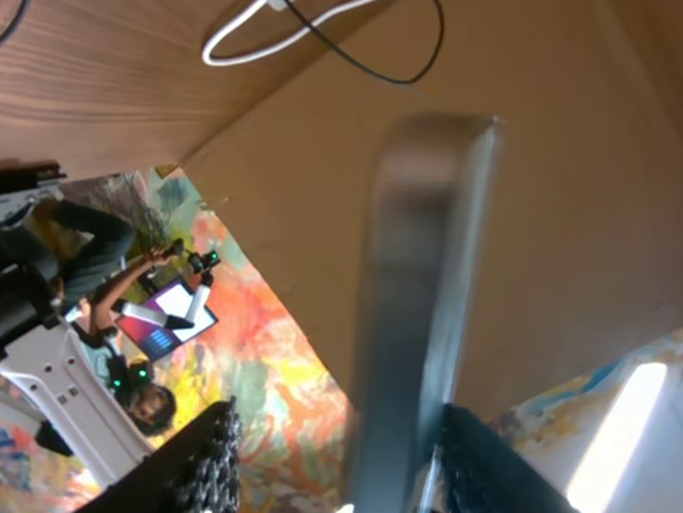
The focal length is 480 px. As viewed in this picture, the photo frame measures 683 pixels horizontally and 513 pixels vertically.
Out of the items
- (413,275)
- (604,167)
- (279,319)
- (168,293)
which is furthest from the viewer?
(279,319)

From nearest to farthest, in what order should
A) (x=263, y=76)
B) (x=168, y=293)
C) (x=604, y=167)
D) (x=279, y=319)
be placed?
(x=263, y=76), (x=604, y=167), (x=168, y=293), (x=279, y=319)

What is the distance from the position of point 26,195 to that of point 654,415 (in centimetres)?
285.0

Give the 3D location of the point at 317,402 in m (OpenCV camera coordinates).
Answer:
(-0.148, 0.891, 2.883)

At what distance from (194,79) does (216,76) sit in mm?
43

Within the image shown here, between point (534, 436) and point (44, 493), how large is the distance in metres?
2.946

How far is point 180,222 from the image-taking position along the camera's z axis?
2.607 metres

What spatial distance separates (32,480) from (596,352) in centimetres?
319.7

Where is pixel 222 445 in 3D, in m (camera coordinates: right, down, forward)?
(-0.021, 0.033, 0.083)

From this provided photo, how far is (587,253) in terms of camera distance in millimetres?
847

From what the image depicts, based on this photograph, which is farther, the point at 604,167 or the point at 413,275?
the point at 604,167

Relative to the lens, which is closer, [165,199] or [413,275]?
[413,275]

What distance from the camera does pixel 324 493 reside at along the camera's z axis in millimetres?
3073

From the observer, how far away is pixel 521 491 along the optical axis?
0.061m

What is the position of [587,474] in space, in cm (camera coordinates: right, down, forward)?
(120.6, 106.8, 228.8)

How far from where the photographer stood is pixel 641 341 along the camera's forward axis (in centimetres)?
89.5

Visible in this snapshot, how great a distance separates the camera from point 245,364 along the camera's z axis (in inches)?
112.60

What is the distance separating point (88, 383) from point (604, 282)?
0.838 metres

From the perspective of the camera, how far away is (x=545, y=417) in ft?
9.012

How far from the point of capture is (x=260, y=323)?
2768 millimetres

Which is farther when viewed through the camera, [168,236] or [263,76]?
[168,236]

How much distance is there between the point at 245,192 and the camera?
939 millimetres

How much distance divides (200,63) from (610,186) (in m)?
0.682
